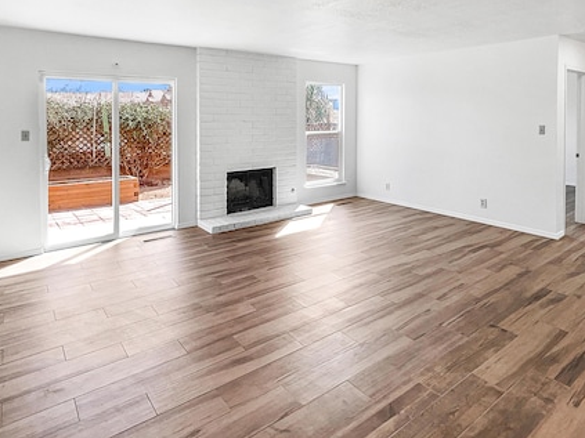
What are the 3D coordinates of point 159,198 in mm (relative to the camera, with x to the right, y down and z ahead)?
(-1879, -290, 6739)

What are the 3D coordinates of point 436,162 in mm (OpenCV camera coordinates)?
(2258, -883, 7102)

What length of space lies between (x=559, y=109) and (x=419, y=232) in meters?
2.25

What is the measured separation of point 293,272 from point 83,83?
3.46m

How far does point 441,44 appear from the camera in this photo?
6146mm

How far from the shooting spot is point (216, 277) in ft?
14.8

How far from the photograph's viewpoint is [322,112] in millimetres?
8166

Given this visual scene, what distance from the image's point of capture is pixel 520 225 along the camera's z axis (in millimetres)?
6016

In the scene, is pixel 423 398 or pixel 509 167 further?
pixel 509 167

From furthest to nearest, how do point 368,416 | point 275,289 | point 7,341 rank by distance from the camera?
point 275,289 > point 7,341 > point 368,416

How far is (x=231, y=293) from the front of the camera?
13.4 feet

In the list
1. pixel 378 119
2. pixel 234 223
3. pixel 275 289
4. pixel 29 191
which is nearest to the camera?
pixel 275 289

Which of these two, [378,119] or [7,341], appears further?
[378,119]

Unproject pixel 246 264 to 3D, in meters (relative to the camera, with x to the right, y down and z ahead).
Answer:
(-0.47, 0.48, 4.89)

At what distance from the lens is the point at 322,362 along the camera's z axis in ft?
9.27

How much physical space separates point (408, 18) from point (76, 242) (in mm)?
4558

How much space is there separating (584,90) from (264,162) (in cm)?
465

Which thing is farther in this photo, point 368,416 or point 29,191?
point 29,191

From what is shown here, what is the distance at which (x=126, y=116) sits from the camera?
609 centimetres

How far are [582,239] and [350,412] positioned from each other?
4.73 meters

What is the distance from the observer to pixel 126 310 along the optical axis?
3763 millimetres

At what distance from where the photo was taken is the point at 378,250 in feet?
17.3

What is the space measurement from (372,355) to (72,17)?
4.19 metres
